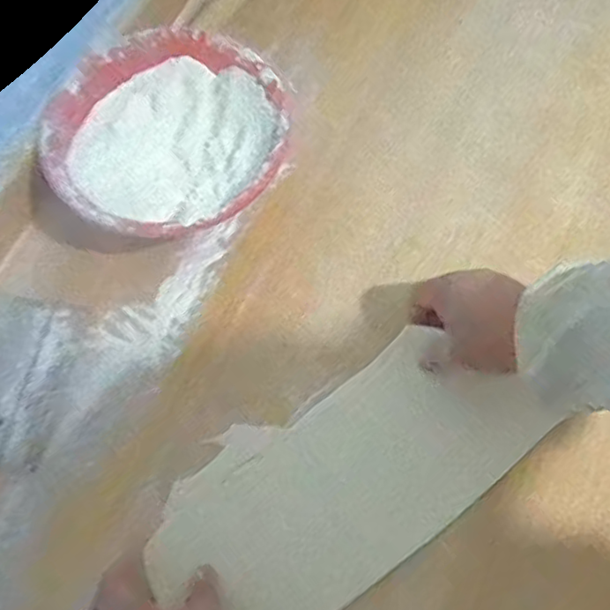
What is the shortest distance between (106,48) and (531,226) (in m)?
0.422

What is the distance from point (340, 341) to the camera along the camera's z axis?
512 millimetres

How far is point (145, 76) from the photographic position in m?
0.581

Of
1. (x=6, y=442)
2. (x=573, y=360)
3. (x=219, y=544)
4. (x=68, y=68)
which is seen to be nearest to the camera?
(x=573, y=360)

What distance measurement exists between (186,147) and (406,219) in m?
0.216

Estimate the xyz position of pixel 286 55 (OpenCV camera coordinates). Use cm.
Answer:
(-1.9, -25.9, 63.4)

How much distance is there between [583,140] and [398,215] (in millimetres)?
194

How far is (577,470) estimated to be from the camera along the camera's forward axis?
1.506 ft

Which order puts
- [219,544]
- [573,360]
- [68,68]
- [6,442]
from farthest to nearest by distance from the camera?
1. [68,68]
2. [6,442]
3. [219,544]
4. [573,360]

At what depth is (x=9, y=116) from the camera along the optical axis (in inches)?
20.61

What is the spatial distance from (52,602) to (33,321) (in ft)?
0.743

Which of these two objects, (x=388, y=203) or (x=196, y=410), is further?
(x=388, y=203)

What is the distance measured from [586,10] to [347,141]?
0.286 meters

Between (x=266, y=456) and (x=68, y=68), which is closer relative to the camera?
(x=266, y=456)

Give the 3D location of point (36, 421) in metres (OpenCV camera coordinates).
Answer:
(-0.220, 0.096, 0.500)

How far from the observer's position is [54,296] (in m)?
0.535

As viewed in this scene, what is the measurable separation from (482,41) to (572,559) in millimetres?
492

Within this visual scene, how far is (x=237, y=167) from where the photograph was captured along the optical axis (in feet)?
1.772

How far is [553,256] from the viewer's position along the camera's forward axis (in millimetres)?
544

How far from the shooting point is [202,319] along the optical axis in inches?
20.98

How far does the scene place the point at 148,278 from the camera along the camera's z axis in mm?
541

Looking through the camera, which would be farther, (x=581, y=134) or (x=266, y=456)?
(x=581, y=134)

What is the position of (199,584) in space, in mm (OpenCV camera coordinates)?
(-72, 193, 420)
